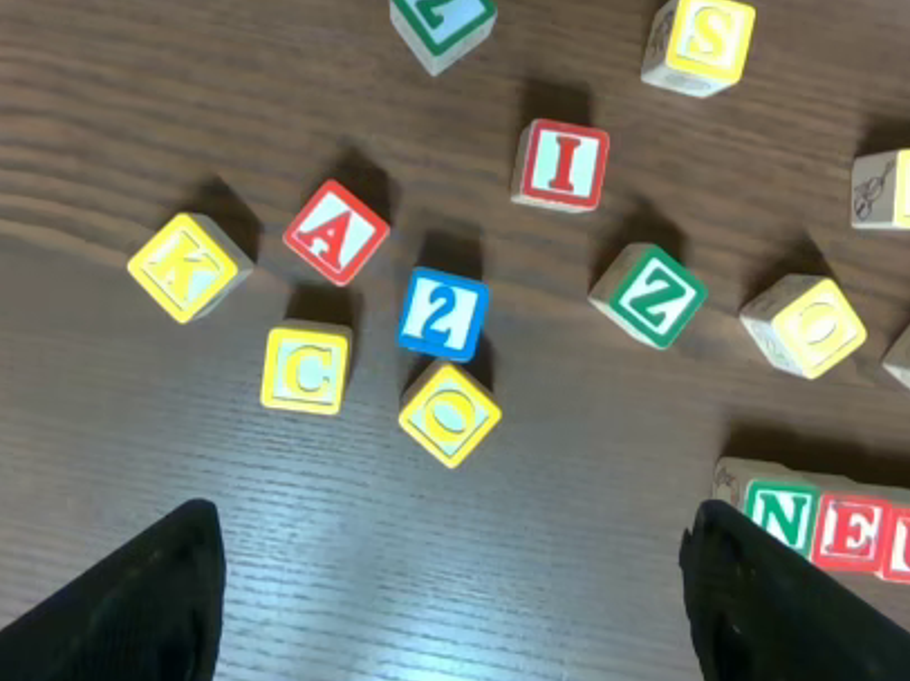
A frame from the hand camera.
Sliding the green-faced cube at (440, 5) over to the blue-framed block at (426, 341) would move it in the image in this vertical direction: down.
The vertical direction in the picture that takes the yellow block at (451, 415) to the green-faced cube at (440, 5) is up.
